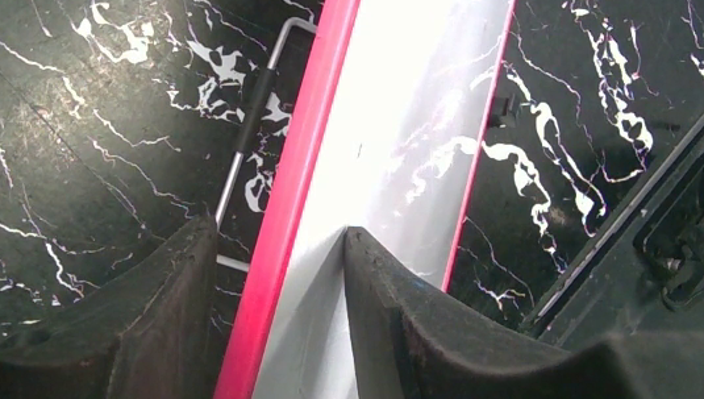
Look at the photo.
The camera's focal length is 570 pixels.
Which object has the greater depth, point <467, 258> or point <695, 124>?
point <695, 124>
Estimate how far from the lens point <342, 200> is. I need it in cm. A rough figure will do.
13 centimetres
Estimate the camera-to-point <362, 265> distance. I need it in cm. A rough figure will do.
11 centimetres
